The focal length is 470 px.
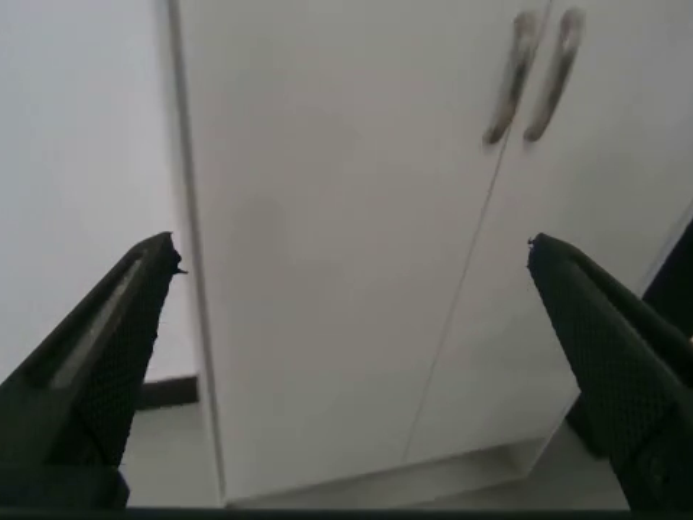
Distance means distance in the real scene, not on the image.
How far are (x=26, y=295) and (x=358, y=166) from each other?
0.590 metres

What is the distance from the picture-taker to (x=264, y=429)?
0.566 metres

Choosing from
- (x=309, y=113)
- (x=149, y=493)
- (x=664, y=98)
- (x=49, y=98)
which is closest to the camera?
(x=309, y=113)

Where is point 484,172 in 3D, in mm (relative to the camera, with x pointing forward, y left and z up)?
(434, -122, 78)

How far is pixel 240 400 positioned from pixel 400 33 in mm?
398

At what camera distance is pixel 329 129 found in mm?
361

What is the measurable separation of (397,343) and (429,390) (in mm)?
120

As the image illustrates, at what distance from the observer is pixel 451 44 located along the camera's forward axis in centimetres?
35.4

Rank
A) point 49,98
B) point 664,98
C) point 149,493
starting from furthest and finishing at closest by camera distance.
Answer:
point 149,493, point 49,98, point 664,98

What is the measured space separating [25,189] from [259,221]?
16.37 inches

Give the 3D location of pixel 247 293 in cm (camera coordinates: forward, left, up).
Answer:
(42.9, 9.3, -3.1)

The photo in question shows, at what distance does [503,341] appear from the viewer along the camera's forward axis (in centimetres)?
60.0

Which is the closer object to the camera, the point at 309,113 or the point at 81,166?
the point at 309,113

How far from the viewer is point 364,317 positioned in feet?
1.628

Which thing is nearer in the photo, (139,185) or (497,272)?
(497,272)

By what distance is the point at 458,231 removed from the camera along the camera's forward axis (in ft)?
1.529

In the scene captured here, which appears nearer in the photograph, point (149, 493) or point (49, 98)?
point (49, 98)

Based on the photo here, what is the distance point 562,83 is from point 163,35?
1.024 feet

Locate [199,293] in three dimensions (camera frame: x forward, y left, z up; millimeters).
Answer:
(407, 131, -30)

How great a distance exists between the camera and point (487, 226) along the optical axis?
0.476m

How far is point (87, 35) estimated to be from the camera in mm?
526

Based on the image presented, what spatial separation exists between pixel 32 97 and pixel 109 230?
7.76 inches

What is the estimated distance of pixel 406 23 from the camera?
333 mm
